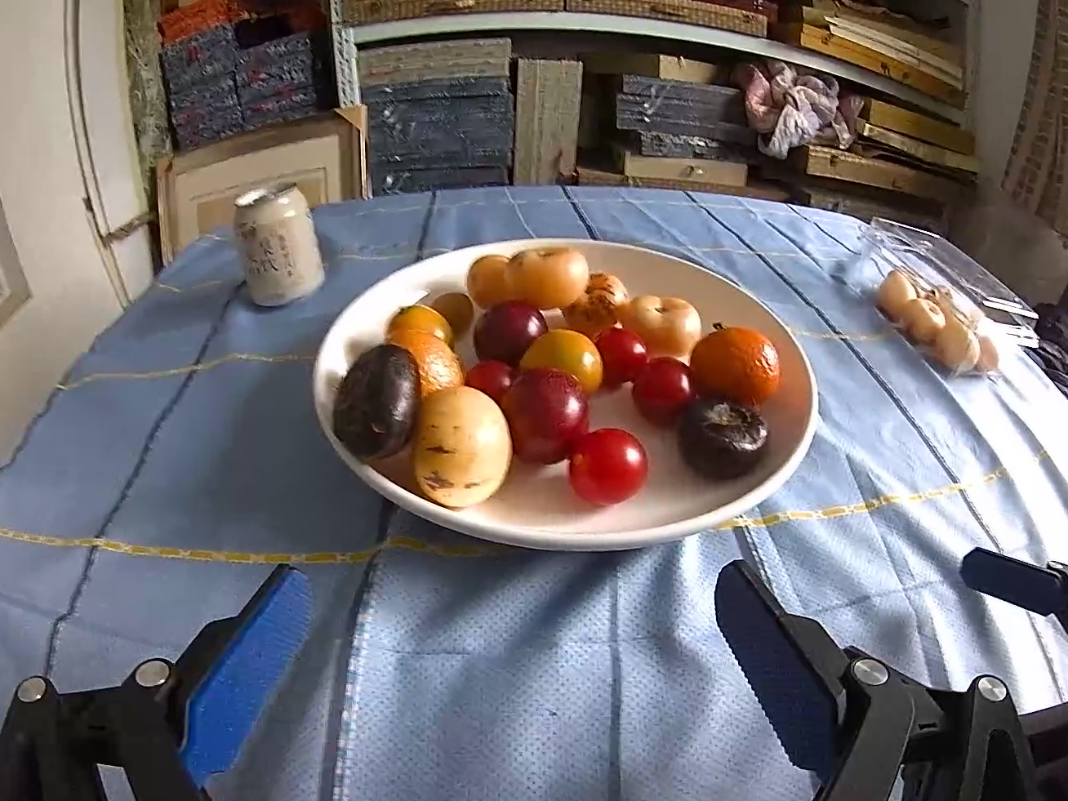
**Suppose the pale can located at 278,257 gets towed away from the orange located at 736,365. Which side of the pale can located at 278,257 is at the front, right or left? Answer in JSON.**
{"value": "left"}

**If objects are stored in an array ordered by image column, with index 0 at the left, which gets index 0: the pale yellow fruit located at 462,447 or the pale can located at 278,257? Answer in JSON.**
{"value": "the pale can"}

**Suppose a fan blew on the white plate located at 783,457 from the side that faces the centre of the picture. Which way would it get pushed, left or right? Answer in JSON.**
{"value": "right"}

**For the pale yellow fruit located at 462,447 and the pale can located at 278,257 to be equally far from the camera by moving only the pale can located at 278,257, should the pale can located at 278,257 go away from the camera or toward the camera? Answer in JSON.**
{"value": "toward the camera"}

